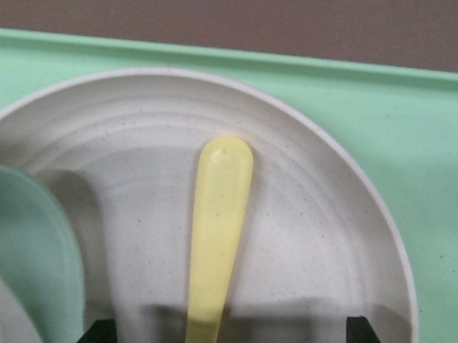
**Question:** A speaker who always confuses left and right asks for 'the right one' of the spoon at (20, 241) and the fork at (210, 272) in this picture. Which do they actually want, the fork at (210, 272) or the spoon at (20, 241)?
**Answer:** the spoon

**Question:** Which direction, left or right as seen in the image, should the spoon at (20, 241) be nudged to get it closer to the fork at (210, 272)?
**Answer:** right

